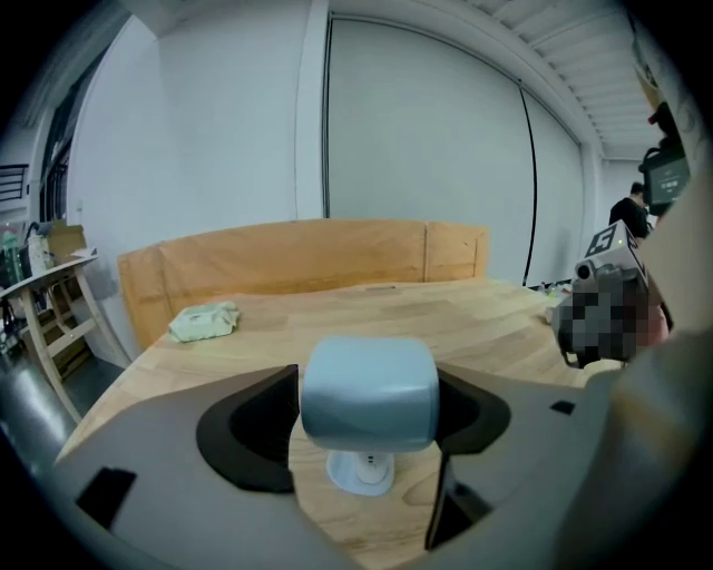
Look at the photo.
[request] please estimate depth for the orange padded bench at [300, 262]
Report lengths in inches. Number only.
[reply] 24
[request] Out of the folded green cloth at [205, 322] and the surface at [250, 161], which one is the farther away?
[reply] surface at [250, 161]
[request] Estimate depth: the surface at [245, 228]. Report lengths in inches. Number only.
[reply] 21
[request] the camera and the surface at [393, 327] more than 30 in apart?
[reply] No.
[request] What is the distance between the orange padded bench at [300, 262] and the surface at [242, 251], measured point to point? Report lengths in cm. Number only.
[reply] 23
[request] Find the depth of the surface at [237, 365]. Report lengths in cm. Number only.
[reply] 26
